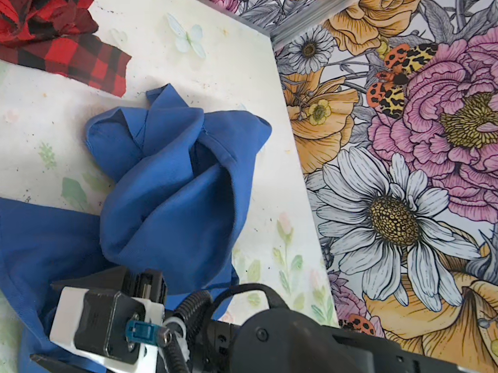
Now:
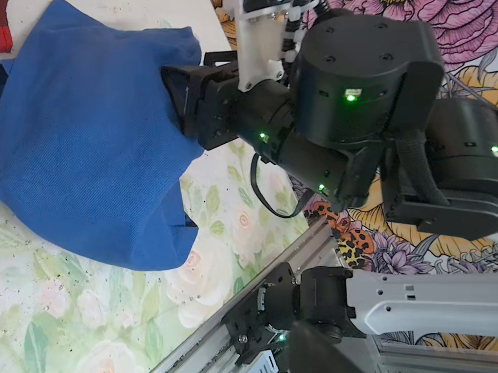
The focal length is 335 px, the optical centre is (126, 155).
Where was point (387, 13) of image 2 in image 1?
[452, 153]
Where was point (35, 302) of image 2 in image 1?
hidden
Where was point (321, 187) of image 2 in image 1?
moved
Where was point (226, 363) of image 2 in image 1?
out of view
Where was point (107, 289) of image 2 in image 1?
hidden
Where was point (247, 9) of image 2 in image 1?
moved
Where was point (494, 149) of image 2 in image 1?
moved
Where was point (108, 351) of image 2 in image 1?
hidden
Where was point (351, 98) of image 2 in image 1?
moved
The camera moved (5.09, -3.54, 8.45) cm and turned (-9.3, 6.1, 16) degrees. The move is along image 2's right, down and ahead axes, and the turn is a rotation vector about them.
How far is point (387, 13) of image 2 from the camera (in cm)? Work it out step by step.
Match in image 1: (452, 153)
Lens distortion: small, but non-square pixels can throw off triangulation
Estimated depth ≈ 61.3 cm
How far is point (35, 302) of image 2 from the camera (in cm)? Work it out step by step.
Match in image 1: hidden, so can't triangulate
Estimated depth ≈ 36.2 cm
